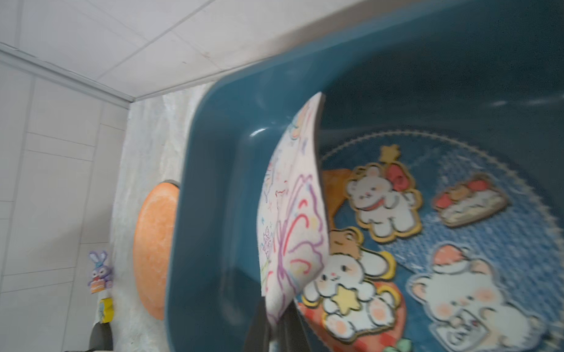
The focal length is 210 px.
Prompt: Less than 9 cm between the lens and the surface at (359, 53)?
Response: Nope

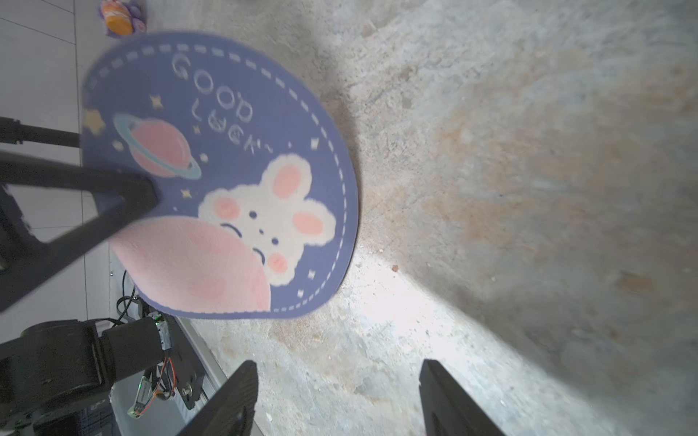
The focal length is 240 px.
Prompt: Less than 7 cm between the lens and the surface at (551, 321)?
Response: Nope

